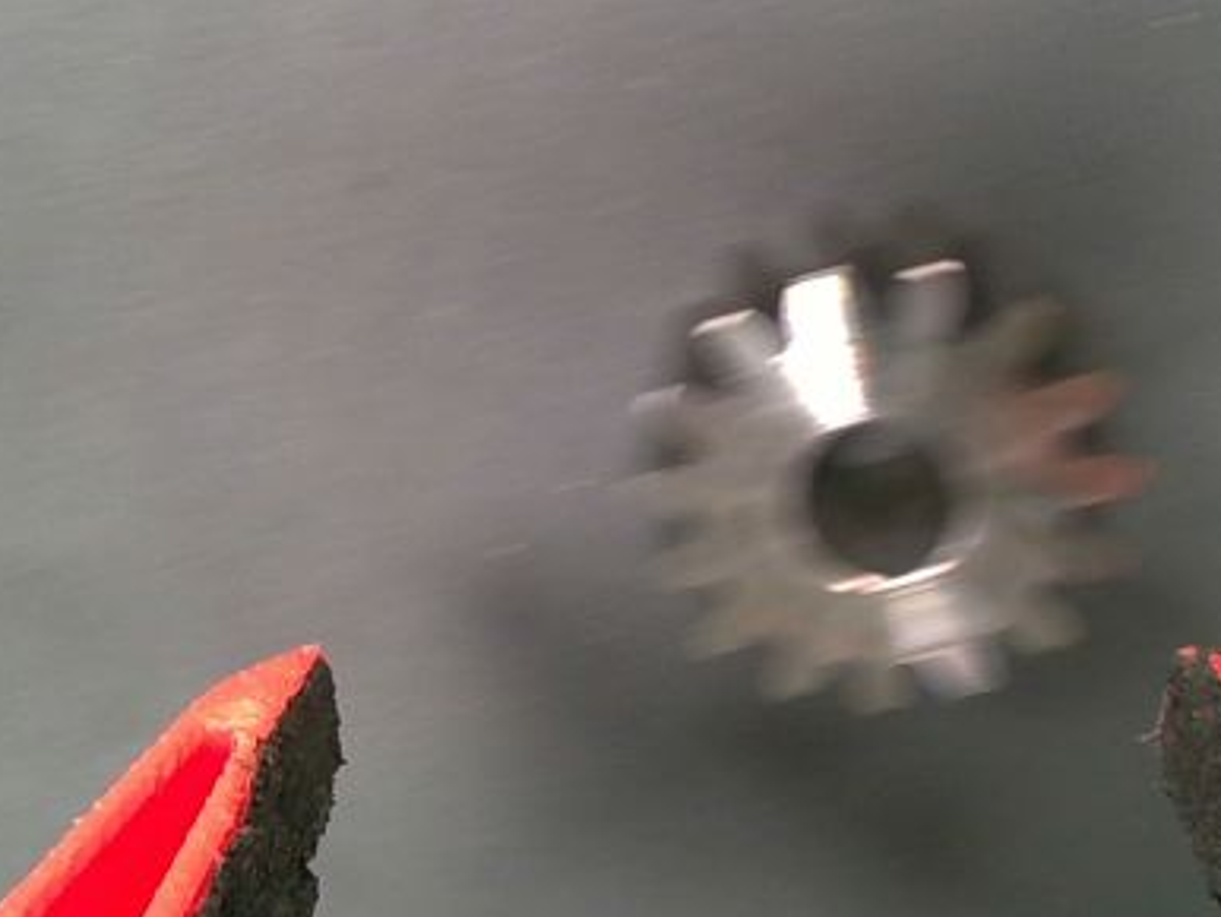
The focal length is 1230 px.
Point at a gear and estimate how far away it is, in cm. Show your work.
Pixel: (877, 472)
Edges: (667, 537), (1073, 439)
Size in pixels = √((1073 − 667)² + (537 − 439)²) = 418 px
Real size ≈ 4.4 cm
Depth = focal length × real size ÷ size in pixels = 1230 × 4.4 ÷ 418 = 12.9 cm
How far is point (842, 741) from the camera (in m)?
0.14
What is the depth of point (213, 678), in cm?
15.0
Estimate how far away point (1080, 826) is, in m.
0.14
